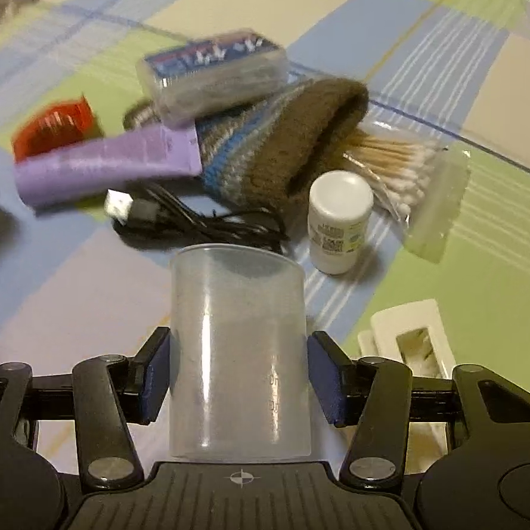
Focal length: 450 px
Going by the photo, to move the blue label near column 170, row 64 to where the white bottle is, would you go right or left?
Right
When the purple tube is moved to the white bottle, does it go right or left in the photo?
Right
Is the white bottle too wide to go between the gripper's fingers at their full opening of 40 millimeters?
No
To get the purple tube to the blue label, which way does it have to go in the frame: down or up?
Up
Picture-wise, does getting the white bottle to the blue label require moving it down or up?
Up
